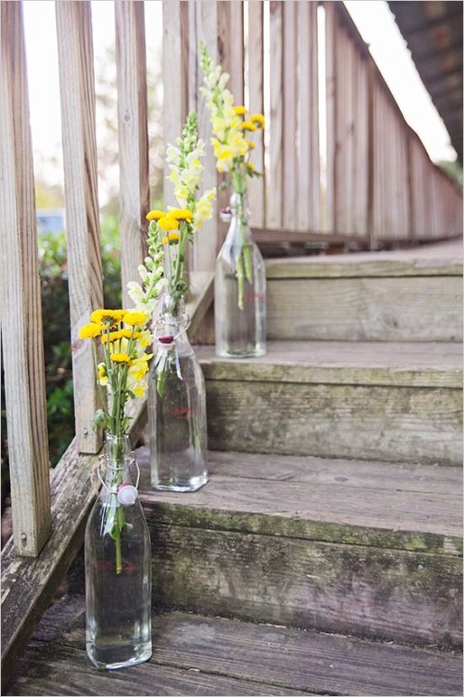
Checking the bottle neck at pixel 240,220 against the glass bottle with flowers at pixel 173,327, the farther from the camera turns out to be the bottle neck.
The straight-line distance between the bottle neck at pixel 240,220 and the yellow flower cluster at pixel 227,119 is 0.17 metres.
The distance from the camera to the clear glass bottle at pixel 117,567 comes out to 1.31 metres.
The surface at 186,537 has a depth from the camera of 1.45 metres.
